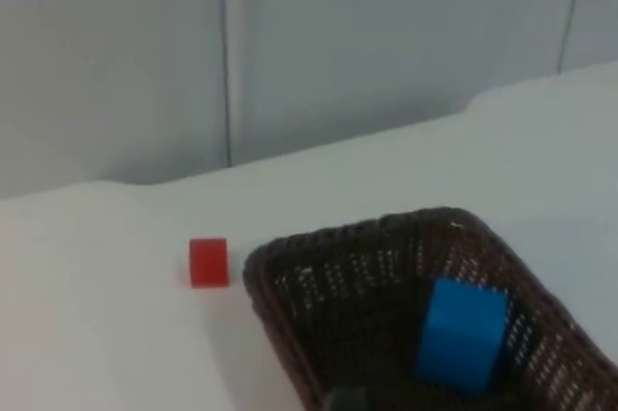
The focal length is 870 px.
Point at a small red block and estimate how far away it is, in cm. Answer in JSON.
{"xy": [208, 251], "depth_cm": 67.2}
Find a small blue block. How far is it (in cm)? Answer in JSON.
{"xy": [467, 315], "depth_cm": 57.2}
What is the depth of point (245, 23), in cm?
77.2
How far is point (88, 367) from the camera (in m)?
0.61
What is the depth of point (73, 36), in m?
0.71
